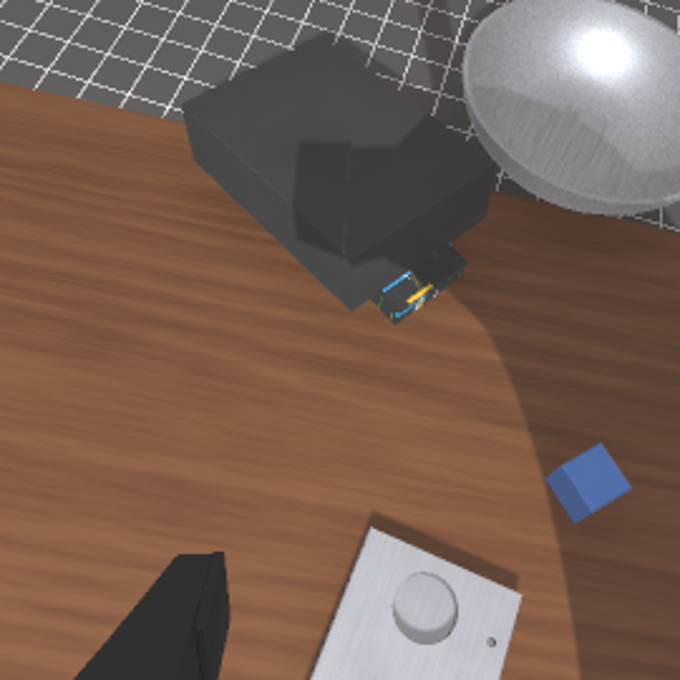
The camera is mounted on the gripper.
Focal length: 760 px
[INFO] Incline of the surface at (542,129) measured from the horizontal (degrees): 0
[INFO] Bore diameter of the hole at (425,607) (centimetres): 2.9
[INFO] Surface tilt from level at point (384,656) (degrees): 0
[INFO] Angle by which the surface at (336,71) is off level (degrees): 10
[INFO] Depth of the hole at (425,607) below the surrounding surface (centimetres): 0.7
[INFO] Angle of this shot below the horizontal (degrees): 64
